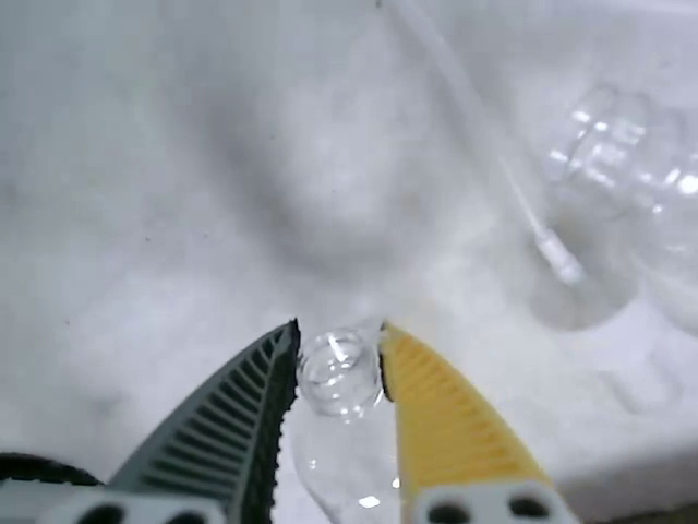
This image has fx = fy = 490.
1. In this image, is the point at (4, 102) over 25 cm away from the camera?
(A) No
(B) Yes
(A) No
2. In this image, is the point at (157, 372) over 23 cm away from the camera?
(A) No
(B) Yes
(A) No
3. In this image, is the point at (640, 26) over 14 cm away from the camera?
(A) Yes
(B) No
(B) No
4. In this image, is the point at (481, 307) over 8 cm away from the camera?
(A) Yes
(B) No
(A) Yes
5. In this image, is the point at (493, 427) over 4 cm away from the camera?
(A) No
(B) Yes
(B) Yes
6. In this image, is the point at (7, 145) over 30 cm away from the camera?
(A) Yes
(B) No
(B) No
